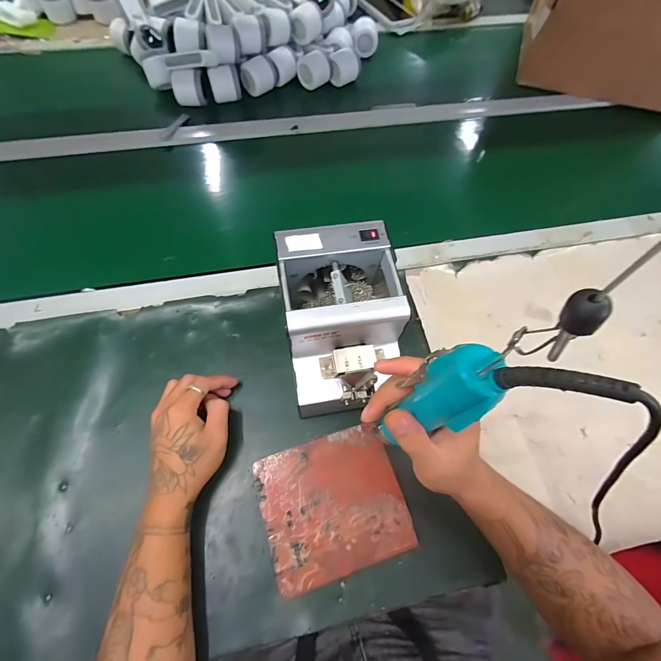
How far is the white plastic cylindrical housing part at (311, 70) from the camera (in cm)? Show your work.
Opposite edges: (313, 49), (313, 90)
Physical size ≈ 8.5 cm
Size in the image = 90 - 49 = 41 px
Focal length ≈ 340 px
Depth = focal length × physical size / size in the image = 340 × 8.5 / 41 = 70.5 cm
